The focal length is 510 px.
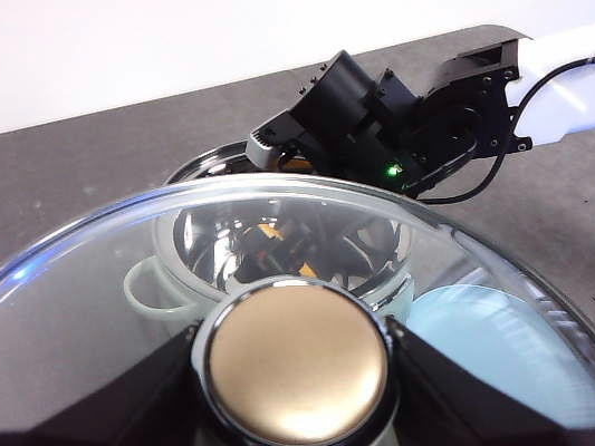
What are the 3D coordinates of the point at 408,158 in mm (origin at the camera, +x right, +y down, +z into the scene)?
(84, -49, 388)

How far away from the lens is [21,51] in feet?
2.422

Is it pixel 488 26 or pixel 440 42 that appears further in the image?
pixel 488 26

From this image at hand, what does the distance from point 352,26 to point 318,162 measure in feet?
2.242

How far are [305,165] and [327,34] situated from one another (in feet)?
2.106

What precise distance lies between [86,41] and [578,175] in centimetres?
75.3

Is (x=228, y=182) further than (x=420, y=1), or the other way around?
(x=420, y=1)

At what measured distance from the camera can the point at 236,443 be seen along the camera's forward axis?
89mm

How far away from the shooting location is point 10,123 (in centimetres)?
79.0

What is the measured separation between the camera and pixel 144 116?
84.4 cm

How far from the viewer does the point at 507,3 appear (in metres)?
1.152

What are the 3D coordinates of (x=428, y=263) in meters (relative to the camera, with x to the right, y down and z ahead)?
(0.048, 0.015, 0.187)

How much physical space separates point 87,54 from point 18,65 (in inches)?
3.86

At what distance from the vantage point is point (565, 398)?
15.4 cm

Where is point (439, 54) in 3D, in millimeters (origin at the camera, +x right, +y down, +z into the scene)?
(284, -339, 1029)

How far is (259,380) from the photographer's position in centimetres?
9.5

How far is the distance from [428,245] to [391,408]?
9.9 cm

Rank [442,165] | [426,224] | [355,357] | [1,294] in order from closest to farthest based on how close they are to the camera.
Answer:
1. [355,357]
2. [1,294]
3. [426,224]
4. [442,165]

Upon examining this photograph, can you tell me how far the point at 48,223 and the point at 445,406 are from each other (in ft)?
2.171

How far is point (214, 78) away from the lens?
0.916m

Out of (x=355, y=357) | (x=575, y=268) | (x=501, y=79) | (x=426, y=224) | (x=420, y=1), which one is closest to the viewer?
(x=355, y=357)

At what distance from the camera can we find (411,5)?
1023mm

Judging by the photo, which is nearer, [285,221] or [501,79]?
[285,221]
